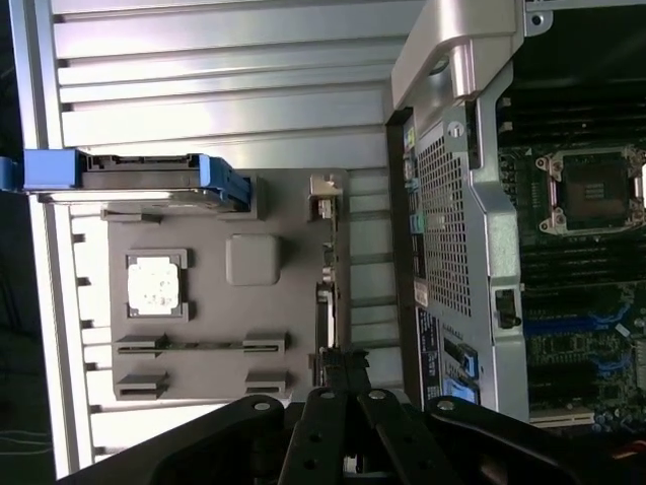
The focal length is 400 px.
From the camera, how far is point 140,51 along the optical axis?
0.364m

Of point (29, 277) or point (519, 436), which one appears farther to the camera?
point (29, 277)

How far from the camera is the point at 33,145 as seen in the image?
360 millimetres

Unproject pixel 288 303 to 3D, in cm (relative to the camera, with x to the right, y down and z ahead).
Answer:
(-3.1, 5.6, 36.2)

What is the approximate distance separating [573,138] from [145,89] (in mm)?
386

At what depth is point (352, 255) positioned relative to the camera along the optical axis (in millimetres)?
369

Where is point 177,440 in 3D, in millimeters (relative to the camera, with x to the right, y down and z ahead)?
(-31, 43, 85)

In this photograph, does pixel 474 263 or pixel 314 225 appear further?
pixel 314 225

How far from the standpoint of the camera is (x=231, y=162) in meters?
0.366

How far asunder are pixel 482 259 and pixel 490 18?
0.120 metres

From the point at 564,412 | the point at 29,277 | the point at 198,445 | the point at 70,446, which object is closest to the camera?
the point at 198,445

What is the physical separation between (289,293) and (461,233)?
178 mm

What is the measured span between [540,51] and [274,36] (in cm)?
22.2

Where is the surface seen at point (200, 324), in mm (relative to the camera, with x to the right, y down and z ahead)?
(-111, 74, 360)

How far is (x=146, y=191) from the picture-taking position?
0.696 ft

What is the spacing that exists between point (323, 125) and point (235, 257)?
19.1cm

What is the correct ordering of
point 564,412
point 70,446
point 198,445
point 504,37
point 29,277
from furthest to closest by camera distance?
point 29,277 → point 70,446 → point 564,412 → point 504,37 → point 198,445

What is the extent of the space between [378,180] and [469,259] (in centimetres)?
16.0

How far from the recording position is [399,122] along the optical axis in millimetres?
343

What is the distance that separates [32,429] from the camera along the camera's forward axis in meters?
1.196

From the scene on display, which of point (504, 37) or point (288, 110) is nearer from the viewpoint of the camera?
point (504, 37)

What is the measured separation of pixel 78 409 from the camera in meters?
0.367

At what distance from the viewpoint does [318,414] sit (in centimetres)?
9.6
